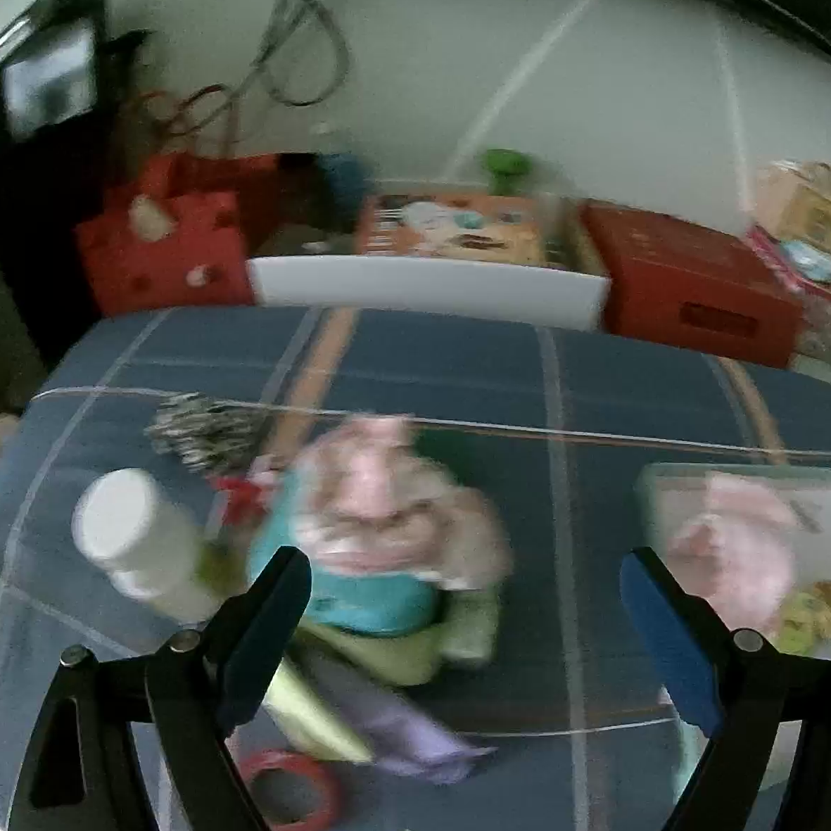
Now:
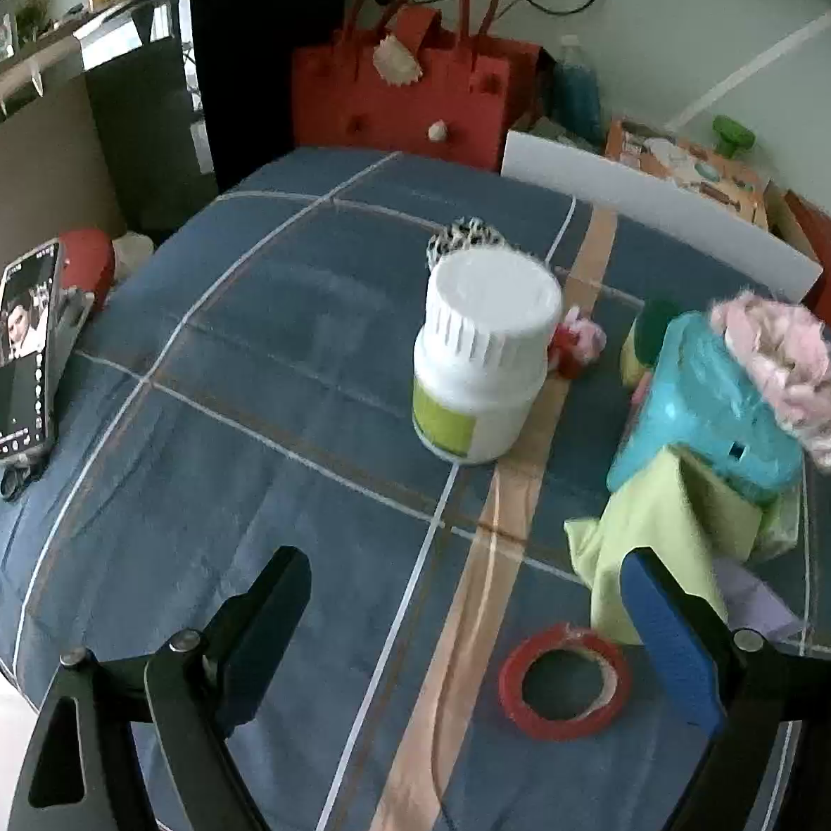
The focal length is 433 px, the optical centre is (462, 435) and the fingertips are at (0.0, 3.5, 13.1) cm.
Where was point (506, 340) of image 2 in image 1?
[117, 559]
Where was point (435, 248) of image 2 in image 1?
[149, 436]
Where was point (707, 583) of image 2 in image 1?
[331, 728]
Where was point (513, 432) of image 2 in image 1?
[207, 596]
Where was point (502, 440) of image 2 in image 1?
[203, 604]
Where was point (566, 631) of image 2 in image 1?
[268, 756]
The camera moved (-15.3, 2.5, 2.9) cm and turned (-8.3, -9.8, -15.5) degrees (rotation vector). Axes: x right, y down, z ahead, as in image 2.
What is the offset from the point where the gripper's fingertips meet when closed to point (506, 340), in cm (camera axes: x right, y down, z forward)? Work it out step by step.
Match in image 1: (117, 559)
Lens distortion: too large to triangulate
Estimated depth ≈ 14.7 cm
Right of the camera = (x - centre x) × depth / focal length = (506 - 462) × 14.7 / 433 = 1.5 cm
Down from the camera = (y - centre y) × depth / focal length = (340 - 435) × 14.7 / 433 = -3.2 cm
Offset = (right, down, depth) - fingertips = (1.5, -3.2, 14.7) - (0.0, 3.5, 13.1) = (1.5, -6.7, 1.6) cm
Between the fingers? no
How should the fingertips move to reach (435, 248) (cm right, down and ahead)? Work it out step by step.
Match in image 1: (149, 436)
Lens distortion: too large to triangulate
Estimated depth ≈ 26.7 cm
Right of the camera ≈ -1.8 cm
Down from the camera ≈ -12.4 cm
Offset = (right, down, depth) - fingertips = (-1.8, -12.4, 26.7) - (0.0, 3.5, 13.1) = (-1.8, -15.9, 13.6) cm
Between the fingers? no
